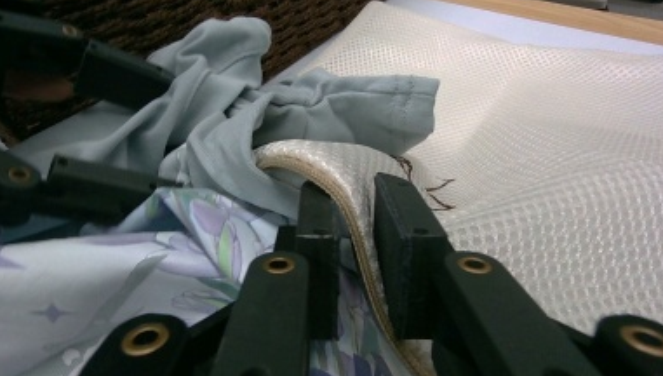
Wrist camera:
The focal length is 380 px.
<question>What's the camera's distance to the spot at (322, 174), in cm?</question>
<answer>9.8 centimetres.</answer>
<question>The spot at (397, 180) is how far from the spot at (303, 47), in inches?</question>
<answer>9.7 inches.</answer>
